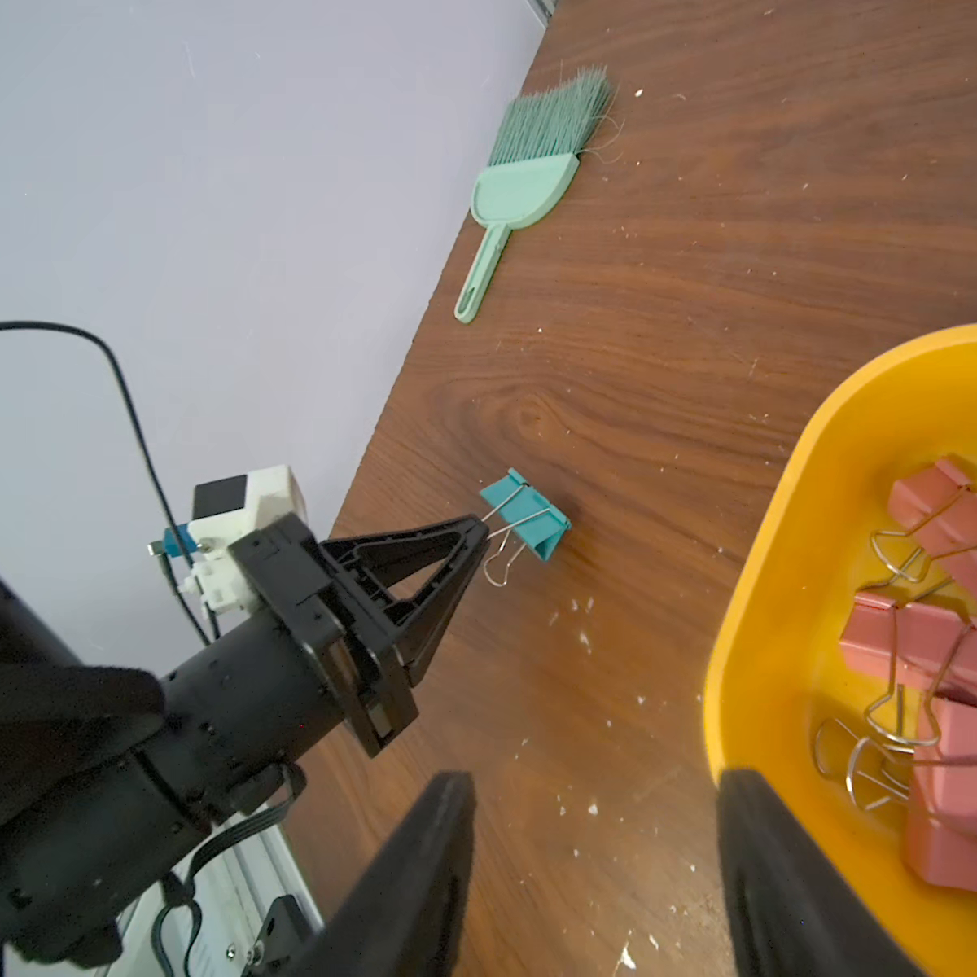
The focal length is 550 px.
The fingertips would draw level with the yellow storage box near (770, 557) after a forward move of 0.098 m.
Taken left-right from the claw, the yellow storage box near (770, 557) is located 0.069 m to the right.
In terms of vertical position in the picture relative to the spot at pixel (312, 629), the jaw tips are further down.
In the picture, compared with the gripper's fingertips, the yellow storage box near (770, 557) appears higher.
